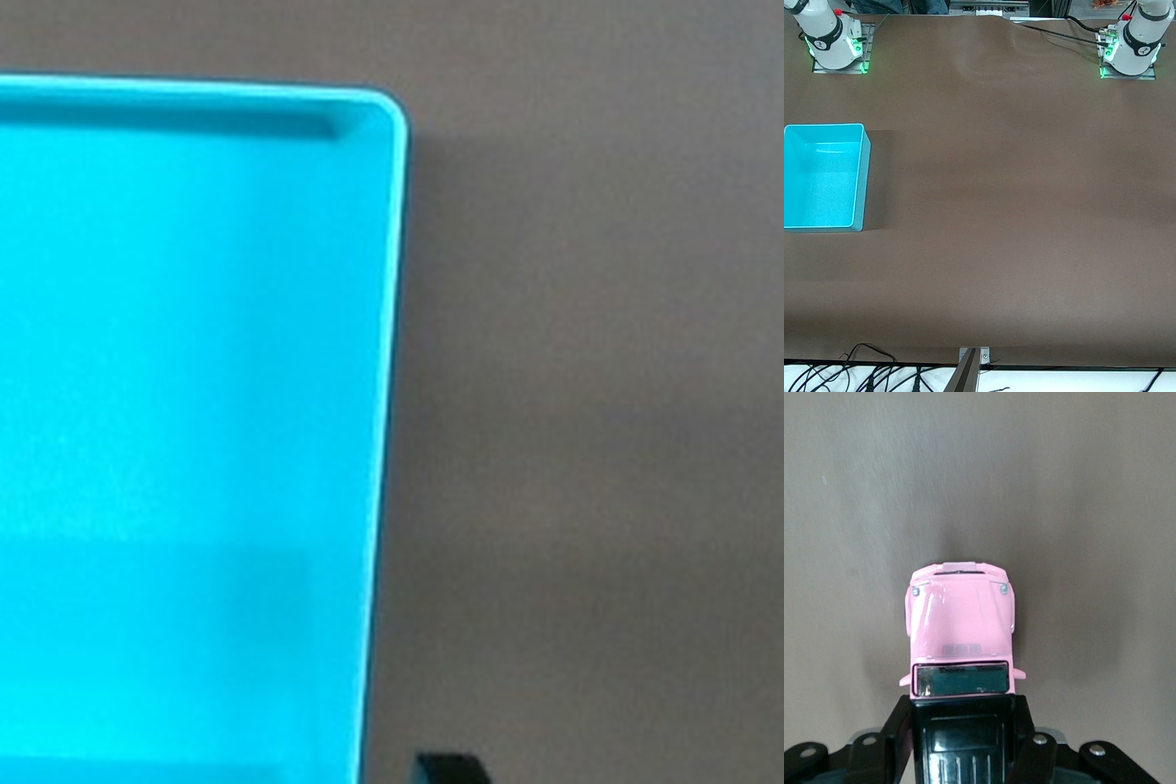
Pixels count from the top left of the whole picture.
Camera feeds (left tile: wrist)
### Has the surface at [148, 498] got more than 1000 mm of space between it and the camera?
No

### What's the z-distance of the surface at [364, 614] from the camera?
It's 494 mm away.

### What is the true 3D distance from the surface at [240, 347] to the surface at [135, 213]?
They're about 72 mm apart.

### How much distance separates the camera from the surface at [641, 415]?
Somewhere near 596 mm.

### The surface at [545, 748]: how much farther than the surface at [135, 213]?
84 mm more distance.

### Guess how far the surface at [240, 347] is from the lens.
The camera is 556 mm from the surface at [240, 347].

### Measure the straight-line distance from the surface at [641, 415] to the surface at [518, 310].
My estimate is 71 mm.

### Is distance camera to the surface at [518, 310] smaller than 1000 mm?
Yes

